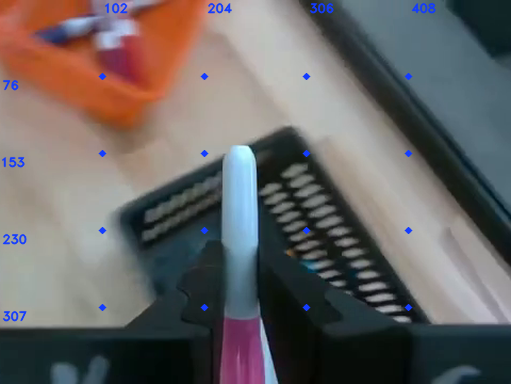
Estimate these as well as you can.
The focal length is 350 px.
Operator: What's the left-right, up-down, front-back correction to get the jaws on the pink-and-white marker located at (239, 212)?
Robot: left by 1 millimeter, up by 15 millimeters and back by 1 millimeter
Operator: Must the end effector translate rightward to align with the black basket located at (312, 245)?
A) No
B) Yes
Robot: B
